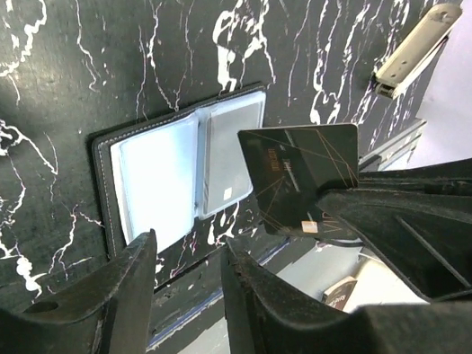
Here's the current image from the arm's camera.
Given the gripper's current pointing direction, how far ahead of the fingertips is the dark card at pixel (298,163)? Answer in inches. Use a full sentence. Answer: Along the gripper's pointing direction, the dark card at pixel (298,163) lies ahead of the fingertips by 1.6 in.
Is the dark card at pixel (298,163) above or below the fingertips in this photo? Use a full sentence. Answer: The dark card at pixel (298,163) appears above the fingertips in the photo.
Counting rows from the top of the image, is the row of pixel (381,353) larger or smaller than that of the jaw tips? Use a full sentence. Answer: The row number is larger for pixel (381,353).
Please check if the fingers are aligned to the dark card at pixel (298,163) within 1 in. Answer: No.
